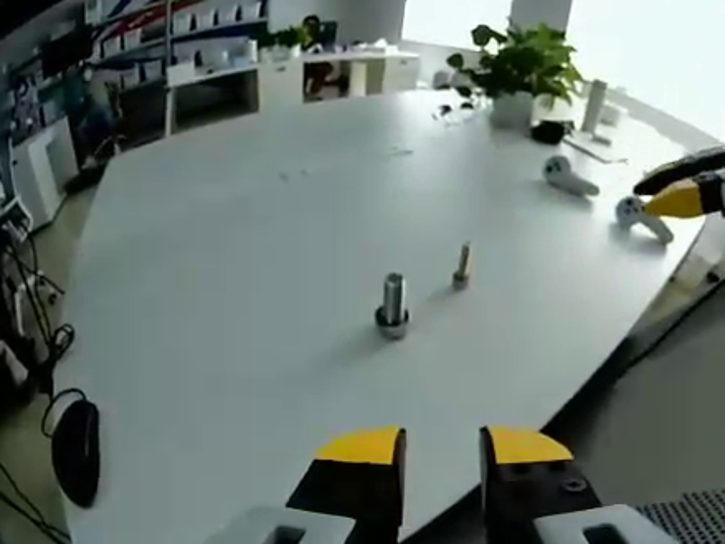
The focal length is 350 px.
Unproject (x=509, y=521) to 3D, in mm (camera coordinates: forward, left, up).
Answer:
(57, -29, -55)

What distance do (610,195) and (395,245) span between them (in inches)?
20.75

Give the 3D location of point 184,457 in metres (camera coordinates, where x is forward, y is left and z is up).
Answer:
(0.251, 0.167, -0.158)

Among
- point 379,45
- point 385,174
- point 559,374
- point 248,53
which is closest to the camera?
point 559,374

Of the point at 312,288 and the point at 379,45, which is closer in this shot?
the point at 312,288

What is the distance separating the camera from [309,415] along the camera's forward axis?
0.286 metres

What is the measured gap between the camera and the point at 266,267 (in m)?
0.443

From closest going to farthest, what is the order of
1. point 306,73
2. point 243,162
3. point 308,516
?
point 308,516 → point 243,162 → point 306,73

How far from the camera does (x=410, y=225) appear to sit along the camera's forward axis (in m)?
0.509

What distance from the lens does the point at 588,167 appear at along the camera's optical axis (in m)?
0.740

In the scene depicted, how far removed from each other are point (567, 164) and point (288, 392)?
65.6cm

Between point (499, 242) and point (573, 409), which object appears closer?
point (573, 409)

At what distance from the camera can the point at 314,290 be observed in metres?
0.408

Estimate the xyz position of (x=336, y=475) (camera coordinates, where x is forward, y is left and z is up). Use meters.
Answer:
(0.079, 0.009, -0.051)

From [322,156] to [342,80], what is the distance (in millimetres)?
3661

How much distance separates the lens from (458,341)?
34.1 cm

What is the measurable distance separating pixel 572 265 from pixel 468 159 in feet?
1.260

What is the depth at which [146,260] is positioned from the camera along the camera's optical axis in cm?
46.5

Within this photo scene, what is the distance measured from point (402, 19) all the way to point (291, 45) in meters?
1.864

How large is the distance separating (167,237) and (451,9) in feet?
13.822

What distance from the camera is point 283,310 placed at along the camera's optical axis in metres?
0.384

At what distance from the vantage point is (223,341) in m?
0.351

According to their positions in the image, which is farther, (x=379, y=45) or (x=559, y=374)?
(x=379, y=45)
